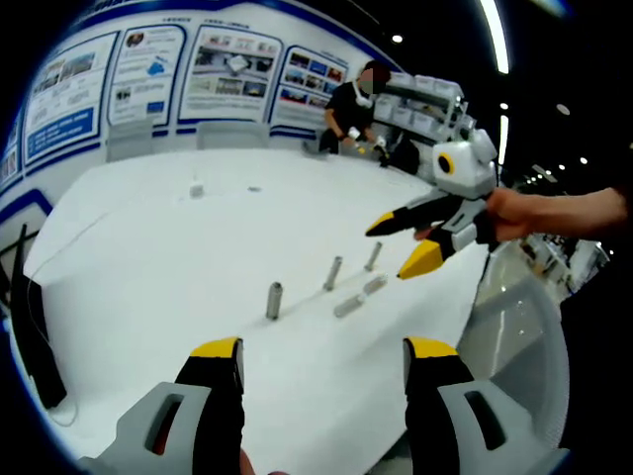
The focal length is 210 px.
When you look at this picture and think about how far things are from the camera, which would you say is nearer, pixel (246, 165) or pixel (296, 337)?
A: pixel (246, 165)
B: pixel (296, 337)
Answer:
B
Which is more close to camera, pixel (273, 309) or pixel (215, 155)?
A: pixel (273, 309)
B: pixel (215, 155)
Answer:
A
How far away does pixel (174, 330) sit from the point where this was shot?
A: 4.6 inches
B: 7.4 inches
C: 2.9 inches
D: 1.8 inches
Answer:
B
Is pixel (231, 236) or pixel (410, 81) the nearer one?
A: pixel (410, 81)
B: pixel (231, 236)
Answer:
B
